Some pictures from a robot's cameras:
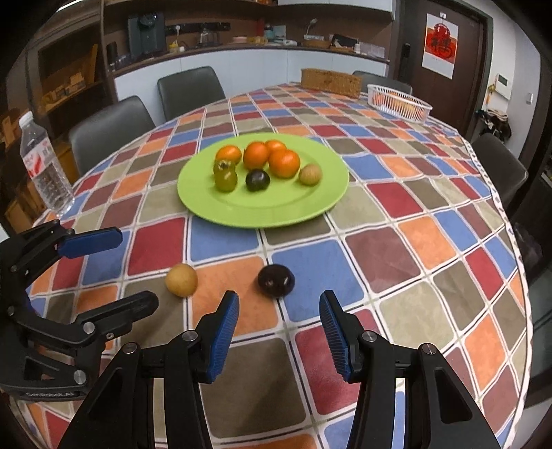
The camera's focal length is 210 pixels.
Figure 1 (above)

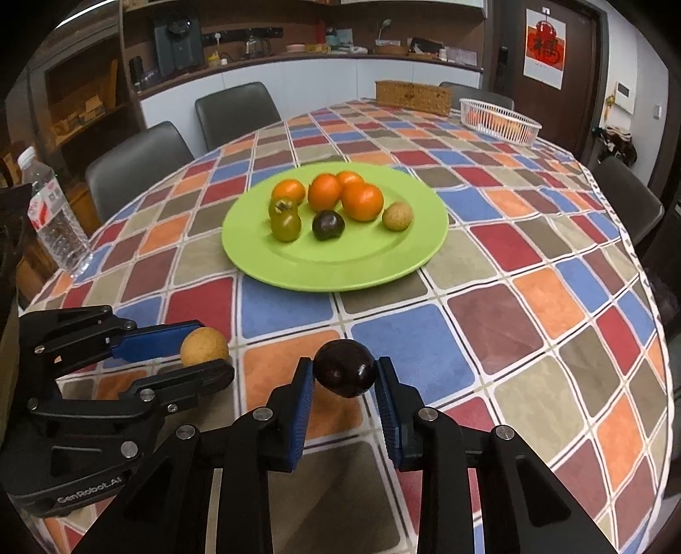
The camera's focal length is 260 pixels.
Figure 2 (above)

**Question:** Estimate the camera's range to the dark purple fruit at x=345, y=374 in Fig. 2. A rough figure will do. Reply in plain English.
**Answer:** Somewhere near 11cm.

